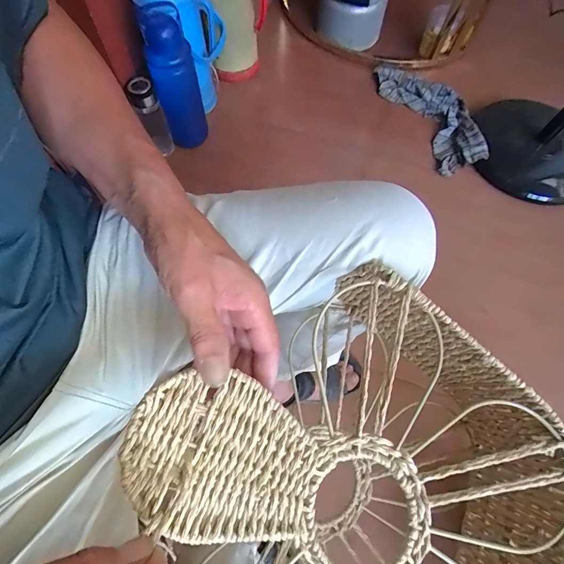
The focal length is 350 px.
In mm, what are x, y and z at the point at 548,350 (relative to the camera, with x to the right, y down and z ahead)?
(798, 205, 1040)

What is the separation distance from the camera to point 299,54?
122.2cm

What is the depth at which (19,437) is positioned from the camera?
0.913 feet

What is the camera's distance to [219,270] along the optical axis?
9.99 inches

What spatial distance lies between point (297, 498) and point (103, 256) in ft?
0.928

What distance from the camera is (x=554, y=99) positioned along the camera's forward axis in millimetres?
1325

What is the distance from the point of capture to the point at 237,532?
0.782ft

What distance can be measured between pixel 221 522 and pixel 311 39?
1.344 meters

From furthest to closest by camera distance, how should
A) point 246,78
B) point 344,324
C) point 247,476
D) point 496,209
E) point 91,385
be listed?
point 246,78, point 496,209, point 344,324, point 91,385, point 247,476

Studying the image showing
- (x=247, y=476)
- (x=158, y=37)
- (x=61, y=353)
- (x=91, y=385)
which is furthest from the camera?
(x=158, y=37)

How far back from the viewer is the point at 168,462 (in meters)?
0.241

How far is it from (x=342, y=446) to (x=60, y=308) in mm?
256

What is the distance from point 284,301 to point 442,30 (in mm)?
1231

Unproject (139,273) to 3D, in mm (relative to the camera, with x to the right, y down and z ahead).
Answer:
(-149, -9, 362)

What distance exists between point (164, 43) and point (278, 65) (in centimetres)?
51.4

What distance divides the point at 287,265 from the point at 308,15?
1.164 meters

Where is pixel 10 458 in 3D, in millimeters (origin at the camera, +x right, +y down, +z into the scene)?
(-223, 145, 285)

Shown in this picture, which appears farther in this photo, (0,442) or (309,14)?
(309,14)

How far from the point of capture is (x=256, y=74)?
3.587 ft

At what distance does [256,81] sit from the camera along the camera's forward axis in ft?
3.487

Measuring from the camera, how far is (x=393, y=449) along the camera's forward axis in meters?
0.272

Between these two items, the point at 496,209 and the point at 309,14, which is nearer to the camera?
the point at 496,209

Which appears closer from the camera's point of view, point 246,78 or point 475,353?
point 475,353
